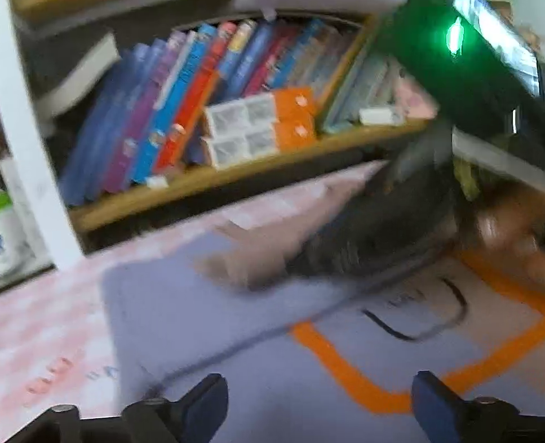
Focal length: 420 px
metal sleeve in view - No
white post position in the image - (16, 76)
